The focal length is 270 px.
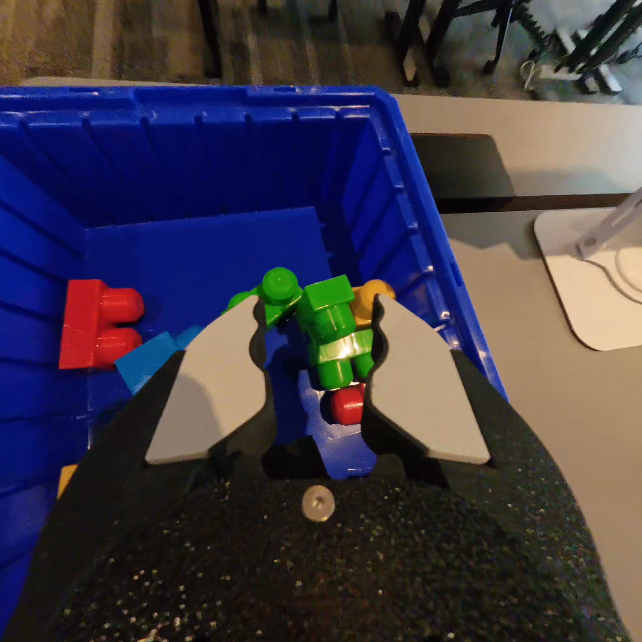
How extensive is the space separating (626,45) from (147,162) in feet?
10.97

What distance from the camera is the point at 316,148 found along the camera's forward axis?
0.701ft

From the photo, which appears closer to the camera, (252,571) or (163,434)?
(252,571)

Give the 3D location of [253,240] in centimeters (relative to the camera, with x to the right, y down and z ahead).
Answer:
(-6.4, -7.6, 25.6)

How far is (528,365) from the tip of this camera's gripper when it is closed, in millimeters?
241

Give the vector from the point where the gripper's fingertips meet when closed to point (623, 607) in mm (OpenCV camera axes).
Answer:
(247, 240, 66)

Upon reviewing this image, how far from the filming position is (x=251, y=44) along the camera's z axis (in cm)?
138.1

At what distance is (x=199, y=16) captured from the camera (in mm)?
1393

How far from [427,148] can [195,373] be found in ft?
1.21

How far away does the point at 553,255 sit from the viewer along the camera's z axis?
30.4 centimetres

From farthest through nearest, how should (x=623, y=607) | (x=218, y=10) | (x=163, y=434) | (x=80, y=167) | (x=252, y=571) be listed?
(x=218, y=10)
(x=623, y=607)
(x=80, y=167)
(x=163, y=434)
(x=252, y=571)

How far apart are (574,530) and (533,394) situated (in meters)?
0.26

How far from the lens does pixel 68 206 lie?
0.21m

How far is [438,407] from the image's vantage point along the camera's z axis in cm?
7.5

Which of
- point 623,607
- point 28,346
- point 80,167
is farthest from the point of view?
point 623,607

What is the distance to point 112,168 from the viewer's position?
0.19 m

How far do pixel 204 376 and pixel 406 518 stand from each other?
0.07 m

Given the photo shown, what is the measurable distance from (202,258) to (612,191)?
0.51 metres

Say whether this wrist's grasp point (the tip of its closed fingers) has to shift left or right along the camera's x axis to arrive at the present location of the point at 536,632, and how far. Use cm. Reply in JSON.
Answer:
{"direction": "right", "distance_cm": 3.0}

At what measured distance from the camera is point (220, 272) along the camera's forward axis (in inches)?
9.54

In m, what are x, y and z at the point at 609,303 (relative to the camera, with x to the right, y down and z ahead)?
(0.319, -0.020, 0.297)

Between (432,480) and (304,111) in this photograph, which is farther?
(304,111)

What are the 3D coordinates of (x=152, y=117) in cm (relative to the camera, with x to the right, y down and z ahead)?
(-10.5, -12.7, 16.8)

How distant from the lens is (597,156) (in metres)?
0.37

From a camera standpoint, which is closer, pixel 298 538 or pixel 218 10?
pixel 298 538

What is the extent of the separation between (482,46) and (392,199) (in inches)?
92.72

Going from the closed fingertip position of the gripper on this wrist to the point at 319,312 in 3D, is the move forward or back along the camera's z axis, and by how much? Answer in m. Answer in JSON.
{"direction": "forward", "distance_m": 0.030}
